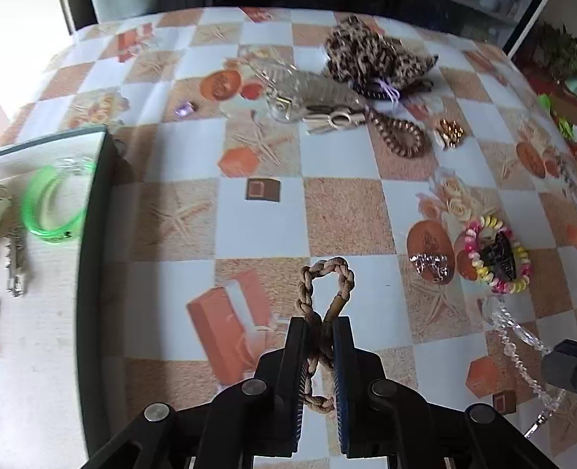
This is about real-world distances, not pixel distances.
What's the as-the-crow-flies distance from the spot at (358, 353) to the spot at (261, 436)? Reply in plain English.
Roughly 1.7 inches.
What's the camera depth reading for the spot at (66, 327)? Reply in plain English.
It's about 6.7 inches away.
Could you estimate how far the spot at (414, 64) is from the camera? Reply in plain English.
10.4 inches from the camera.
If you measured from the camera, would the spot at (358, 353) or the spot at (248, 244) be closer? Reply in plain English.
The closer one is the spot at (358, 353).
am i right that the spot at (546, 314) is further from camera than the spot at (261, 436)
Yes
